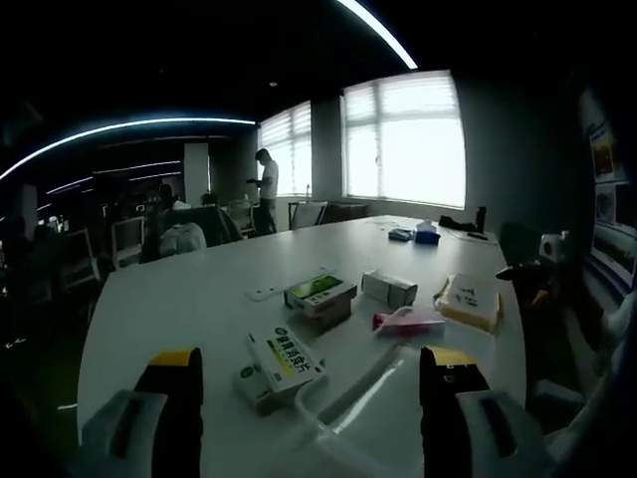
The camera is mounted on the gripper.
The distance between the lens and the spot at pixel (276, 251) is 86.4 centimetres.
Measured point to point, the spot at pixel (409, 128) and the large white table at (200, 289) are 279.6 centimetres apart.
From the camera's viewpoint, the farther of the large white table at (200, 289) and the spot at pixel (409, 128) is the spot at pixel (409, 128).
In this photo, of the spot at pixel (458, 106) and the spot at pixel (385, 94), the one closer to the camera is the spot at pixel (458, 106).
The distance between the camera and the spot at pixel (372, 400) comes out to 21.8 centimetres.
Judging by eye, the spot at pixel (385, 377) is 25.3 centimetres from the camera.
